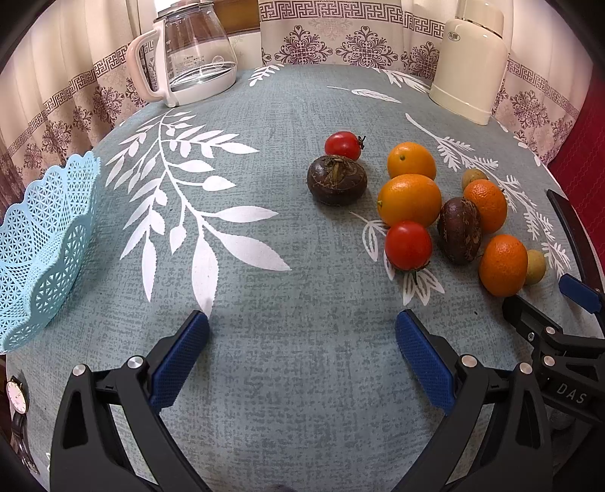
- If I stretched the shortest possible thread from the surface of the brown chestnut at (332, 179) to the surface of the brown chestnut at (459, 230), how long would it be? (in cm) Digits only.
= 5
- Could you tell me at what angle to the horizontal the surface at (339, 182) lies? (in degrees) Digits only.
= 29
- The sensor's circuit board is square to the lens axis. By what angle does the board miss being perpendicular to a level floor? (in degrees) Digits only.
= 56
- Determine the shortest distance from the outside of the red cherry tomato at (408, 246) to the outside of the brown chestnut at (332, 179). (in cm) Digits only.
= 4
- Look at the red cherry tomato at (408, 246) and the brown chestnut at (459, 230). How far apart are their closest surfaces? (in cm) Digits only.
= 1
